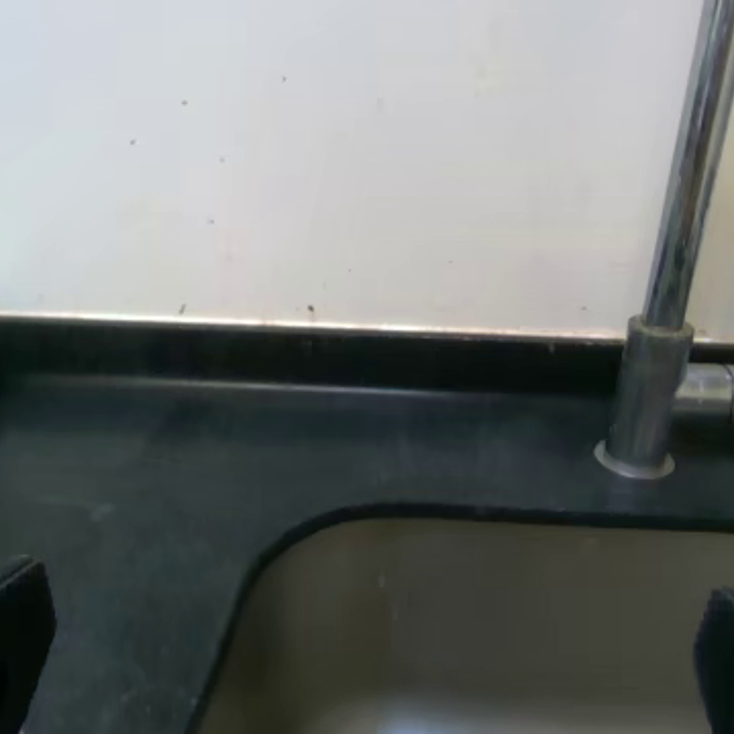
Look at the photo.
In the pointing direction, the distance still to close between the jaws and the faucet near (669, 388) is 283 millimetres.
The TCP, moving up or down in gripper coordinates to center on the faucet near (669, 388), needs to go 122 millimetres down.
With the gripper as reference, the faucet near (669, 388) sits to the right.
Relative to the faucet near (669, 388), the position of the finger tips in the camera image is lower.
